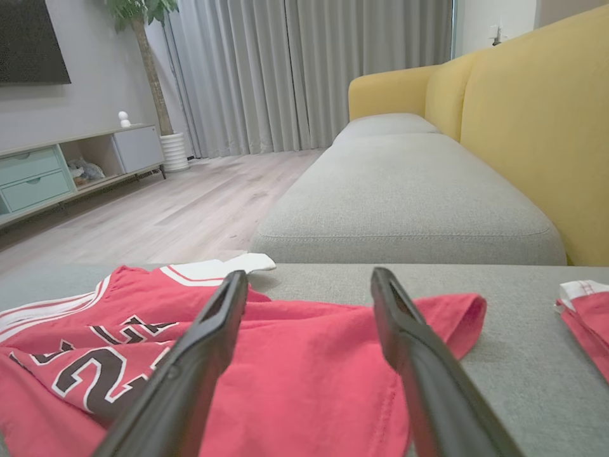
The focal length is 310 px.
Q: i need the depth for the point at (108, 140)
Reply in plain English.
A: 2.39 m or so.
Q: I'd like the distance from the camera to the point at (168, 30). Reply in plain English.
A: About 3.46 m.
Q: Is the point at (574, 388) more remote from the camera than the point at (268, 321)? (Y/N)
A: N
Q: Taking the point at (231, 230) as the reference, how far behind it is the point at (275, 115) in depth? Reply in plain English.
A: Approximately 2.01 m.
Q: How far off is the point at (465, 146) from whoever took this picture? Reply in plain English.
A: Its depth is about 1.28 m.
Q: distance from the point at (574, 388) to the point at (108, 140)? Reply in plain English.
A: Somewhere around 2.86 m.
